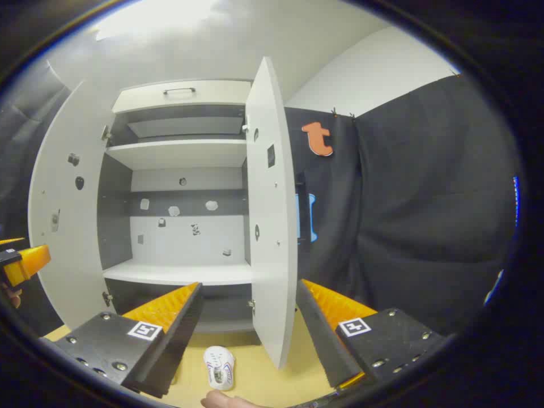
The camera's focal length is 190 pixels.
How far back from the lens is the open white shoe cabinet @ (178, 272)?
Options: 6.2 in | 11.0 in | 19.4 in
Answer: 19.4 in
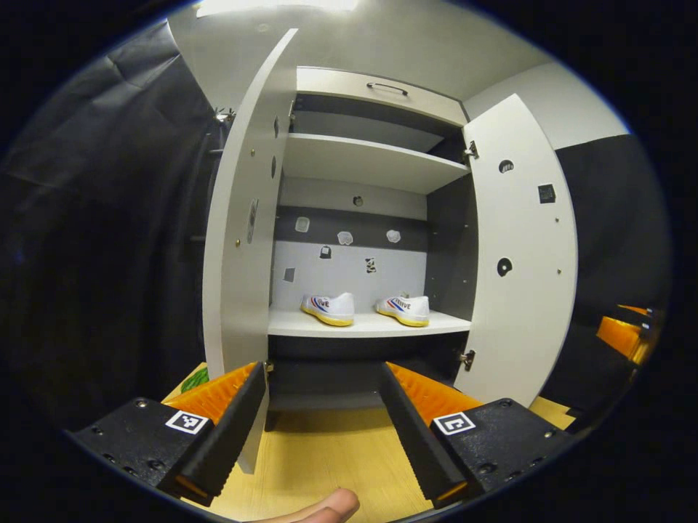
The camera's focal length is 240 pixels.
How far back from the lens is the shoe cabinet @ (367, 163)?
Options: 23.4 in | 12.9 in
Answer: 23.4 in
